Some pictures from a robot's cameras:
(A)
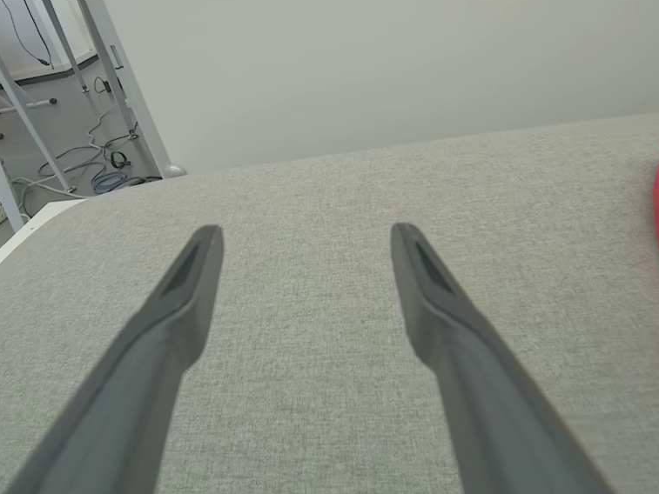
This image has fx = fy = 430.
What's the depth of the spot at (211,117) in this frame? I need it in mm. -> 646 millimeters
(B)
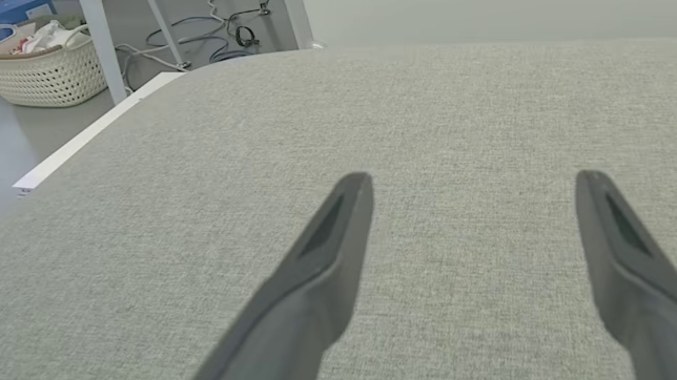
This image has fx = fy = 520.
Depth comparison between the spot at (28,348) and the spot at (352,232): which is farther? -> the spot at (28,348)
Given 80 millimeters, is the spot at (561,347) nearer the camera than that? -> no
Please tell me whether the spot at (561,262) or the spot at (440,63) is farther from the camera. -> the spot at (440,63)
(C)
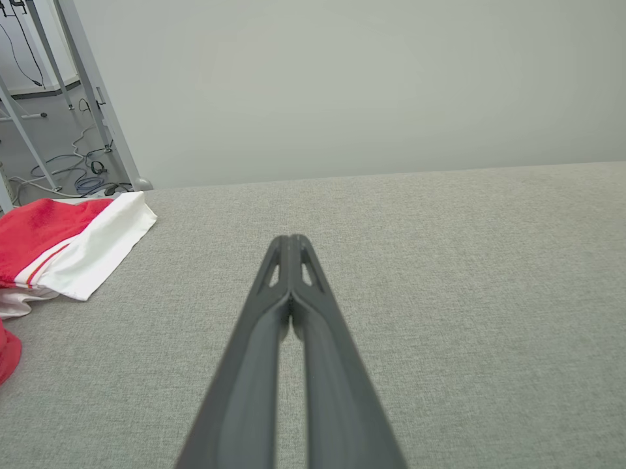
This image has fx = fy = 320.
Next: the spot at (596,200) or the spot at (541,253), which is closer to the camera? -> the spot at (541,253)
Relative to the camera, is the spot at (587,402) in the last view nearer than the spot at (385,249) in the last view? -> yes
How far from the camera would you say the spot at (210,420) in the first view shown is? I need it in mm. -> 206 millimeters
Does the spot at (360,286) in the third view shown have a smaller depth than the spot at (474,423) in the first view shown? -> no
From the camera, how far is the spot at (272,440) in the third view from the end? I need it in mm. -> 196 millimeters
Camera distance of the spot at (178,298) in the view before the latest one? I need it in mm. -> 267 millimeters
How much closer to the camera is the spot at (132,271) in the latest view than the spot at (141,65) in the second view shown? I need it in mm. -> 1205 millimeters
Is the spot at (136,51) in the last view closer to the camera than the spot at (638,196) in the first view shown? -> no
